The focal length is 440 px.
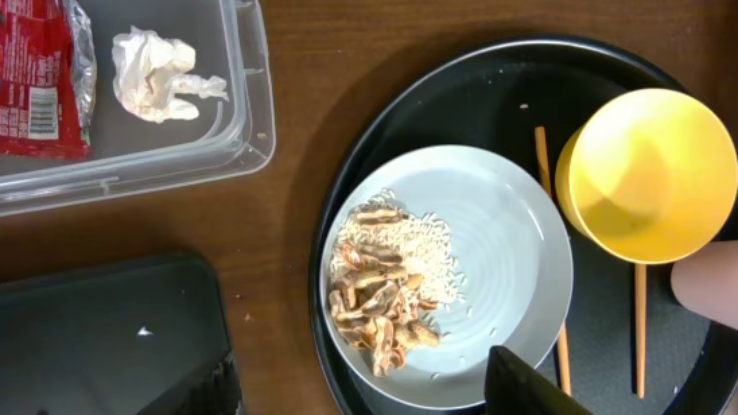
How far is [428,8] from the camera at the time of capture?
33.0 cm

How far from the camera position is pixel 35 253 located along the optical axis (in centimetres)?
28.2

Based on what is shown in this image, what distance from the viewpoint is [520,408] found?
0.244 feet

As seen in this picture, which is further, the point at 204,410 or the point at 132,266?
the point at 132,266

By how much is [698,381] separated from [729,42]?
0.287 m

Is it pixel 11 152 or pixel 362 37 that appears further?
pixel 362 37

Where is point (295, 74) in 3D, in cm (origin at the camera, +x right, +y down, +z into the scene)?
(-5.2, -9.4, 31.3)

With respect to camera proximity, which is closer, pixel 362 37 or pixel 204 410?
pixel 204 410

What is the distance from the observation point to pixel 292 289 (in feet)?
1.017

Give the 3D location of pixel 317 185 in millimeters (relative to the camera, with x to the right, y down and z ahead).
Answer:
(-37, -16, 314)

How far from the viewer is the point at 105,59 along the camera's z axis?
0.947ft

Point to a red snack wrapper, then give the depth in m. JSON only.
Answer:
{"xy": [27, 66], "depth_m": 0.265}

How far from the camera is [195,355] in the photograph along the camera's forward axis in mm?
296

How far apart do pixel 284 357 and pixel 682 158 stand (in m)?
0.331

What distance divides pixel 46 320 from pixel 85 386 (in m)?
0.050

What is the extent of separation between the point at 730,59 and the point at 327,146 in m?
0.352

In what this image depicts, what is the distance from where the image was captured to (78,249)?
0.941 ft

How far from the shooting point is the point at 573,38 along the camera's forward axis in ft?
1.069

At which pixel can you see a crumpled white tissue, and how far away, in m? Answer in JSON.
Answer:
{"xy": [164, 77], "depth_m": 0.267}
